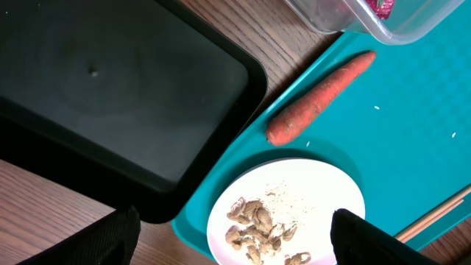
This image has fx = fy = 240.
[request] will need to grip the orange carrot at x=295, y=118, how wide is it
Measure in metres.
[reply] 0.022 metres
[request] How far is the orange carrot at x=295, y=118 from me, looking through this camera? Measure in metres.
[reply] 0.221 metres
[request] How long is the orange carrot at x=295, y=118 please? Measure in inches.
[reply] 5.1 inches
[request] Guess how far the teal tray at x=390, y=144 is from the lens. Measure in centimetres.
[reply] 27.1 centimetres
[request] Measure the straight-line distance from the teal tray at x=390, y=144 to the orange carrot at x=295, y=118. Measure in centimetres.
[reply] 13.4 centimetres
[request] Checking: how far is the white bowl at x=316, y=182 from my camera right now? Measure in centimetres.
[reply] 26.9 centimetres
